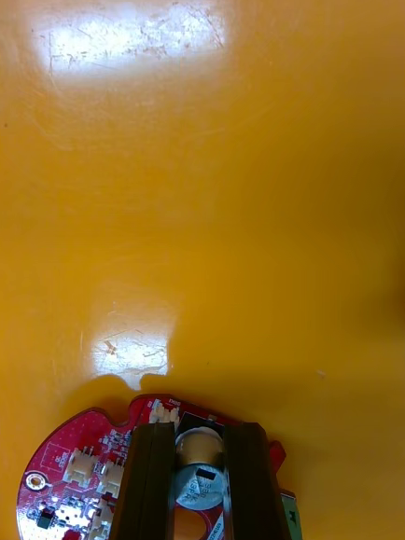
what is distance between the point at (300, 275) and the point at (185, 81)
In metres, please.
approx. 0.053 metres

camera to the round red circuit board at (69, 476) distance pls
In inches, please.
approx. 4.3 inches

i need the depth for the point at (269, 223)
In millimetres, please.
approx. 88 millimetres

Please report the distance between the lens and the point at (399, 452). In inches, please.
approx. 4.5 inches

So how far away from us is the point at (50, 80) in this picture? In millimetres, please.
approx. 81 millimetres

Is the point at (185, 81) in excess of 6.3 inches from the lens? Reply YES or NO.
NO

